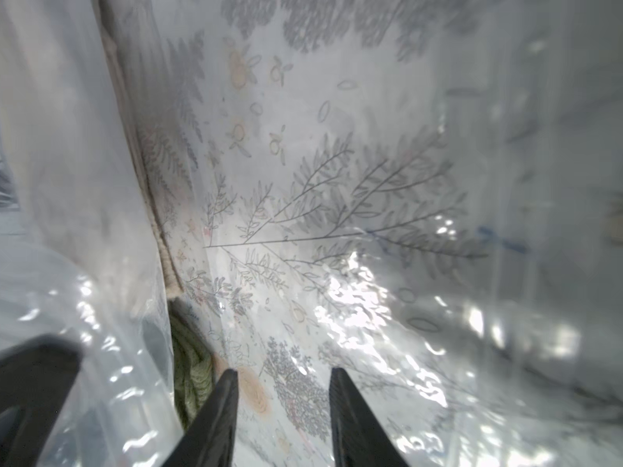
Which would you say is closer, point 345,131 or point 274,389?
point 345,131

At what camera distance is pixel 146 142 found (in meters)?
0.203

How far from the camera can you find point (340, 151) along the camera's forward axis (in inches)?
4.12

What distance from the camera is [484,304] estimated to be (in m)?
0.090

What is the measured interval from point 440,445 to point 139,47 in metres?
0.272

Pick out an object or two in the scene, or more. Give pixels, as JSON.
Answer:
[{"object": "clear crinkly plastic vacuum bag", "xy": [358, 290]}]

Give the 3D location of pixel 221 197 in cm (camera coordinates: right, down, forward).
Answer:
(-5.7, -2.1, 15.9)

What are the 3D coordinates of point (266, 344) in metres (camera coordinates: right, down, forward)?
(-0.031, 0.069, 0.172)

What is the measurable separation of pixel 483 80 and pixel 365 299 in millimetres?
79

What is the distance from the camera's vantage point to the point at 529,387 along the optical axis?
0.290ft

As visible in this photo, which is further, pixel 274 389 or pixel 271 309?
pixel 274 389

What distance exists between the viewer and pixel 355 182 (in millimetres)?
104

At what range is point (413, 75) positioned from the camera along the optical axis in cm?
8.4

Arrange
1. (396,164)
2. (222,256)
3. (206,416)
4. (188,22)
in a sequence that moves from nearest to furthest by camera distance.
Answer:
(206,416)
(396,164)
(188,22)
(222,256)

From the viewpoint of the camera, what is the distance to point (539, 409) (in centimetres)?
8.8

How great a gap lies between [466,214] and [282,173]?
7.5 cm

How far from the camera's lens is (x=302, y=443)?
0.177 m

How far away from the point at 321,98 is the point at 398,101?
30 millimetres
